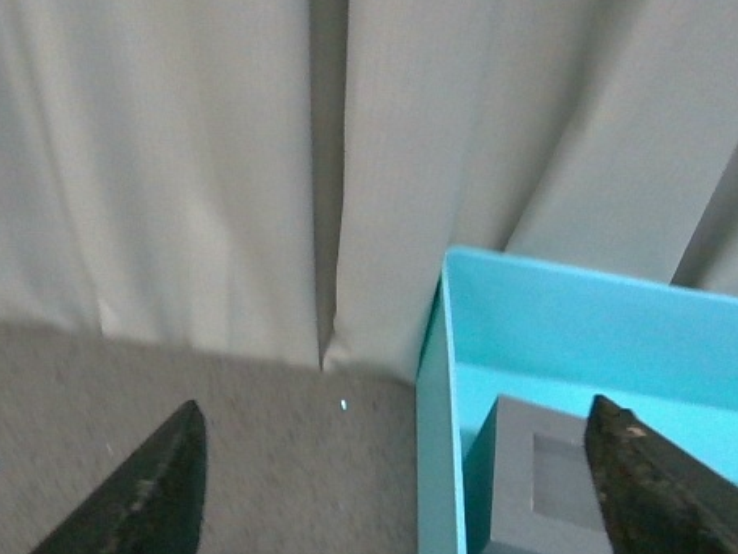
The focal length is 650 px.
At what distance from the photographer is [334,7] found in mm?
339

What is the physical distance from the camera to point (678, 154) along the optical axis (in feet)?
1.248

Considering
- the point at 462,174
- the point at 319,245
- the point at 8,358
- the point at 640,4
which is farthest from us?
the point at 8,358

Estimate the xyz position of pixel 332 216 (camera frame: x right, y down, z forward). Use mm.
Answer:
(-23, -38, 408)

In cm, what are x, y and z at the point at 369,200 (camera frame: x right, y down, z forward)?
(0.0, -4.3, 37.0)

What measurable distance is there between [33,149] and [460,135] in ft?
0.825

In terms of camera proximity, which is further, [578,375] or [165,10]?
[578,375]

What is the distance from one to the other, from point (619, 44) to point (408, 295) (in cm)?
18.1

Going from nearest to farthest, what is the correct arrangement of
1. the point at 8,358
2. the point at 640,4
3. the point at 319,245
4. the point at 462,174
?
the point at 640,4 → the point at 462,174 → the point at 319,245 → the point at 8,358

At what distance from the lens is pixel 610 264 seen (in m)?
0.433

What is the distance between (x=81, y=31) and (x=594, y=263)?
33.5 cm

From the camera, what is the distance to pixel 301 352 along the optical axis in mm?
453

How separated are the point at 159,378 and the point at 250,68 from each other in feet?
0.828

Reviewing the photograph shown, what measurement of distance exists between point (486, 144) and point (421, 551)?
0.811 feet

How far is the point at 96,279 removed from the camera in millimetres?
419

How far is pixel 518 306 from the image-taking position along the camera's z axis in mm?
449

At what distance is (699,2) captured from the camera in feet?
1.072

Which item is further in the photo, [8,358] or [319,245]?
[8,358]

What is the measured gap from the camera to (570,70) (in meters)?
0.354

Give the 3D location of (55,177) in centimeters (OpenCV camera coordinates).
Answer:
(-19.1, -6.1, 38.3)

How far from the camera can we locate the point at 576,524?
0.333 metres

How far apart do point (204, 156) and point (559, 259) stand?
0.232 meters
